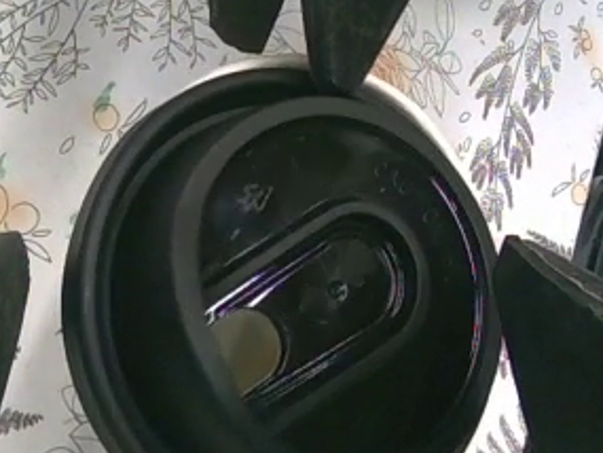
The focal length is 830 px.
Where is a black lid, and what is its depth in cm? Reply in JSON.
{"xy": [282, 337], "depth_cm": 14.3}
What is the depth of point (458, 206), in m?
0.158
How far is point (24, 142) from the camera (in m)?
0.239
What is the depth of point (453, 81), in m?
0.306
